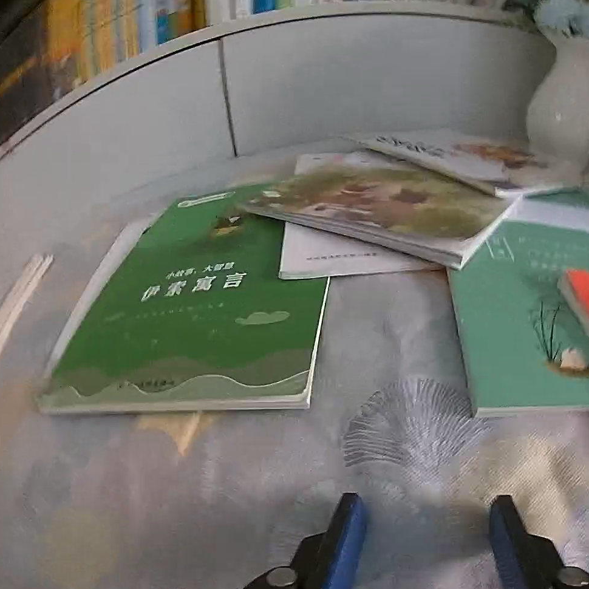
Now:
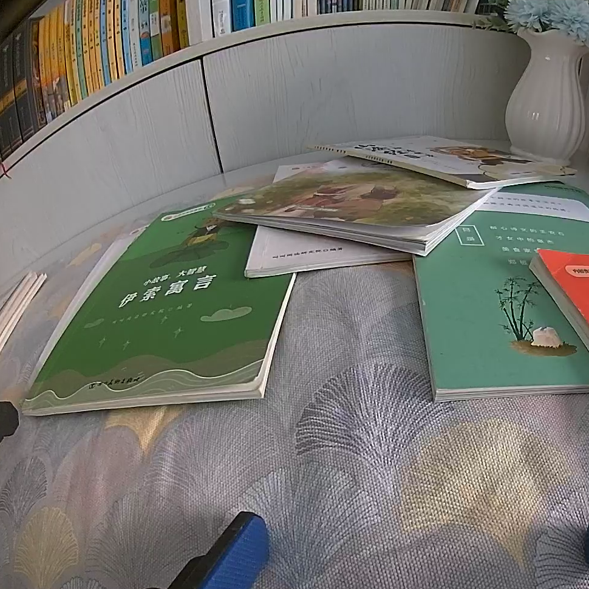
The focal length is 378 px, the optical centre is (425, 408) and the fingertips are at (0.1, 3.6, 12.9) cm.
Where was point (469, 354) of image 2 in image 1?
[506, 373]
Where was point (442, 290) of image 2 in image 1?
[478, 307]
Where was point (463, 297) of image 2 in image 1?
[497, 315]
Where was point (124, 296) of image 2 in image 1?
[146, 289]
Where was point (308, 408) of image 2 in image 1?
[355, 421]
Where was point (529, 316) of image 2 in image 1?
[558, 336]
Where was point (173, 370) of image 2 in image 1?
[211, 375]
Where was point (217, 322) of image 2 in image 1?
[254, 326]
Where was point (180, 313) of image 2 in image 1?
[211, 312]
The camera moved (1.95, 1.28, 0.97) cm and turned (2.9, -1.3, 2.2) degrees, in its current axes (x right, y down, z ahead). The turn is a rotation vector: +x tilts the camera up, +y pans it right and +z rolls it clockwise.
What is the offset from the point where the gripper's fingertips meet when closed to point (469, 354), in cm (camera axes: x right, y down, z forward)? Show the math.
Match in image 1: (506, 373)
Lens distortion: small
Without the rotation = (506, 373) rotated by (-2.9, 1.3, -2.2) degrees = (514, 389)
Shift in x = 514 - 469 = 45 px
Pixels from centre = 514 - 425 = 89 px
Depth = (focal length · move right - pixels from centre · move ahead) / shift = (378 · 1.95 - 89 · 0.97) / 45 = (737.1 - 86.33) / 45 = 650.77 / 45 = 14.5 cm
Right of the camera = (x - centre x) · depth / focal length = (469 - 425) · 14.5 / 378 = 1.7 cm
Down from the camera = (y - centre y) · depth / focal length = (354 - 408) · 14.5 / 378 = -2.1 cm
From the fingertips = (right, down, depth) - fingertips = (1.7, -2.1, 14.5) - (0.1, 3.6, 12.9) = (1.6, -5.7, 1.6) cm
Between the fingers? no
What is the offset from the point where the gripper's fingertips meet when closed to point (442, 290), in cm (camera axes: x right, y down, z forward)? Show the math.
Match in image 1: (478, 307)
Lens distortion: small
Without the rotation = (478, 307) rotated by (-2.9, 1.3, -2.2) degrees = (483, 325)
Shift in x = 483 - 442 = 41 px
Pixels from centre = 483 - 425 = 58 px
Depth = (focal length · move right - pixels from centre · move ahead) / shift = (378 · 1.95 - 58 · 0.97) / 41 = (737.1 - 56.26) / 41 = 680.84 / 41 = 16.6 cm
Right of the camera ≈ 0.8 cm
Down from the camera ≈ -5.4 cm
From the fingertips = (right, down, depth) - fingertips = (0.8, -5.4, 16.6) - (0.1, 3.6, 12.9) = (0.7, -9.0, 3.7) cm
Between the fingers? no
